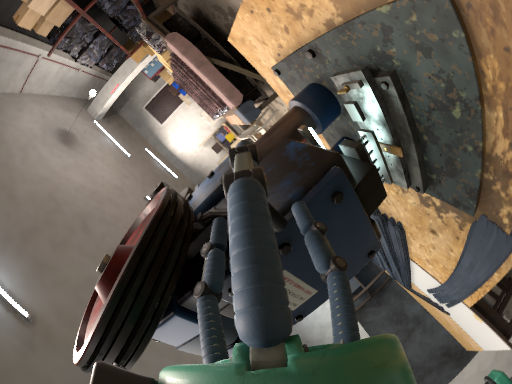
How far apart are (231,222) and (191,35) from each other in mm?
2692

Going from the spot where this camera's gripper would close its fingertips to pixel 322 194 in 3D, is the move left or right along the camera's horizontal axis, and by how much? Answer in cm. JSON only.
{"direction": "right", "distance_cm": 8.3}

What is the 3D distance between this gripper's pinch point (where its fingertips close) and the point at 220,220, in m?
0.043

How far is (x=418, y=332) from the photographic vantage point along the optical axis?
1.414m

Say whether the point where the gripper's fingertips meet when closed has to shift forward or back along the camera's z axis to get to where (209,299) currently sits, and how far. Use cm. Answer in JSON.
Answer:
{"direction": "back", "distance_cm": 5.7}

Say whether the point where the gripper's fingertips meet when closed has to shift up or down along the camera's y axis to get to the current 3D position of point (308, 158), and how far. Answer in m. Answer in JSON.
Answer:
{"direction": "up", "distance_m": 0.060}

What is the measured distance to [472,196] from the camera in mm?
210

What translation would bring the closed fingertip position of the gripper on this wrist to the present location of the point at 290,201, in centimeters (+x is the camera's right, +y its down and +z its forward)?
(4.5, 0.3, 7.1)

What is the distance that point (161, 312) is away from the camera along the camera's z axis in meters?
0.161

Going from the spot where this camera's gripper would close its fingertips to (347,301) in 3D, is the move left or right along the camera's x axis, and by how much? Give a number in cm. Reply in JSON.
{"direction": "right", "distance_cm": 5.5}

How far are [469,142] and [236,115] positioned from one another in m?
2.521

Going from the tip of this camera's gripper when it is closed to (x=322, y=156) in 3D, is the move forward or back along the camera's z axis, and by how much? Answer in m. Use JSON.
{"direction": "forward", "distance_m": 0.083}

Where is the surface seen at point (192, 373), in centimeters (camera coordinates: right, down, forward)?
(-1.6, 4.5, 3.1)

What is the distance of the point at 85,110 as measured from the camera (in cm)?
281.9

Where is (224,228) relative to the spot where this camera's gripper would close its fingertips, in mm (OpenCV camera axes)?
(-30, 26, 7)

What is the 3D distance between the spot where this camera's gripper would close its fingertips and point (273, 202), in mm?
97

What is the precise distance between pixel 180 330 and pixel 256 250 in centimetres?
33.2

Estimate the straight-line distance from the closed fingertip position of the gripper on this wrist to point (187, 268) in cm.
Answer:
22.4

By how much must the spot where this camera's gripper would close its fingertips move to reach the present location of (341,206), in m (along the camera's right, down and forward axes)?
(0.118, 0.011, 0.073)

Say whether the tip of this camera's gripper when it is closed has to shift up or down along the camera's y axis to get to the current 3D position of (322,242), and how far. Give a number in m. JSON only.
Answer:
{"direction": "down", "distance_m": 0.030}
